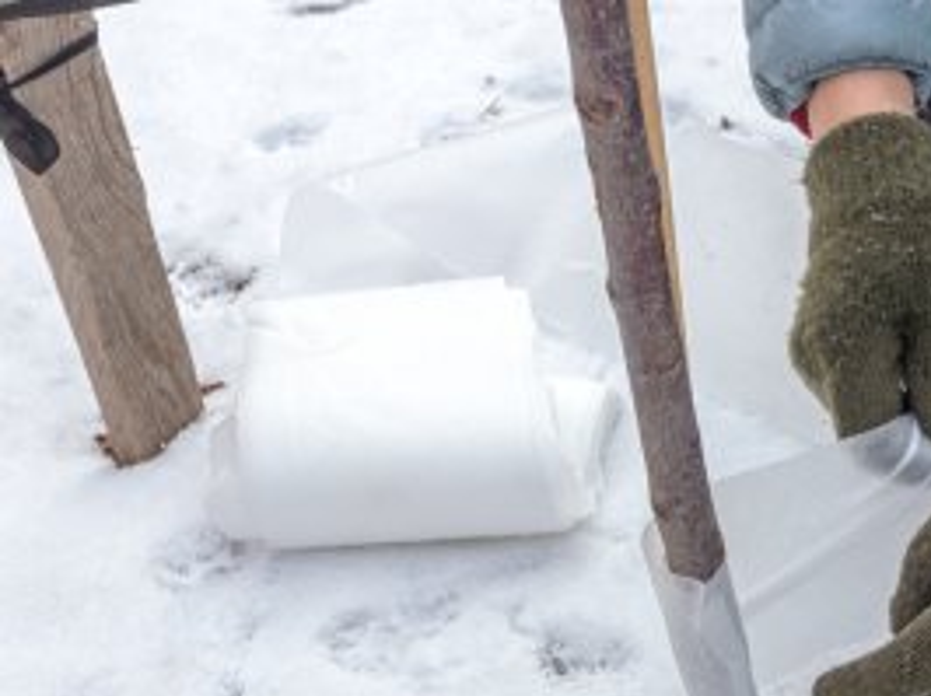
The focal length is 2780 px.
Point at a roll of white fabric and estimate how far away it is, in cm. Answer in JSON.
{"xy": [404, 421], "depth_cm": 137.4}
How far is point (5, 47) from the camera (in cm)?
129.6
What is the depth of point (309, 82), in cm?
172.3
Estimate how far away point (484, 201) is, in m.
1.590
